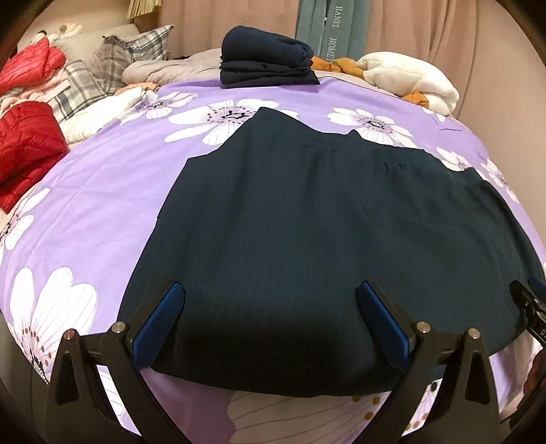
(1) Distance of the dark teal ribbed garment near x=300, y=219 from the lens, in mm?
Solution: That's 145 mm.
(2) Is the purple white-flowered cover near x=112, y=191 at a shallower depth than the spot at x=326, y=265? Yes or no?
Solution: No
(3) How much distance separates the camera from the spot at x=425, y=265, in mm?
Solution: 117 mm or so.
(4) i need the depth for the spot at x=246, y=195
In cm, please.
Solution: 16.1 cm.
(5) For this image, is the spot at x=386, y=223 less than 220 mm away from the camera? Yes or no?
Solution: Yes
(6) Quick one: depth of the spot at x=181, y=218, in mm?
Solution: Looks like 143 mm.
